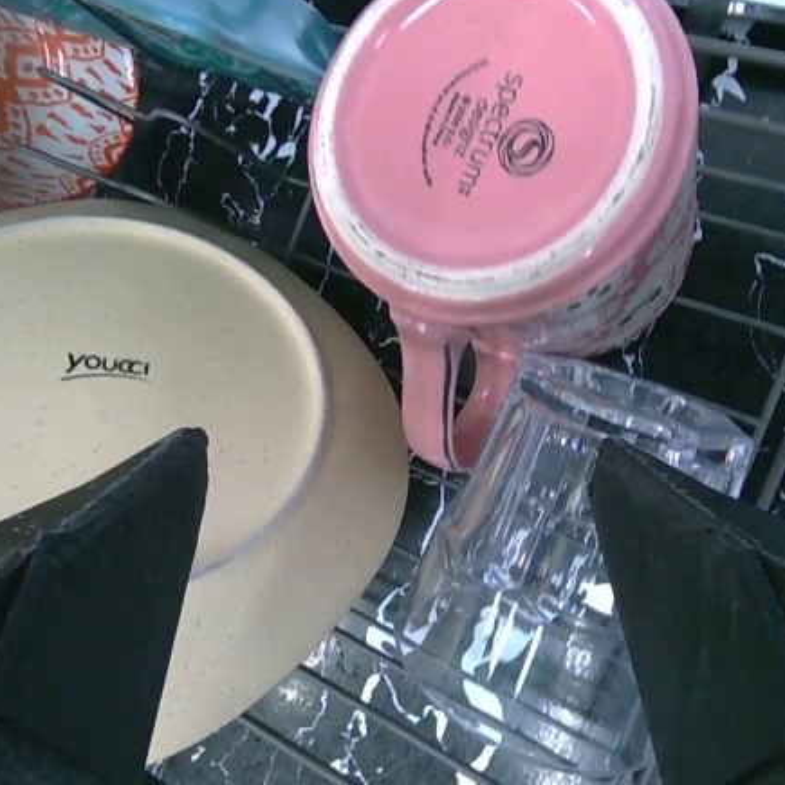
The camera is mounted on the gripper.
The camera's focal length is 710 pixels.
Measuring x from the photo's centre, increasing to the right, is the white plate @ (x=6, y=352)'s horizontal error positive or negative?
[a] positive
[b] negative
[b] negative

Of two statements, 'the white plate @ (x=6, y=352) is left of the centre' and 'the white plate @ (x=6, y=352) is right of the centre', which is true, the second or the first?
[a] the second
[b] the first
[b] the first

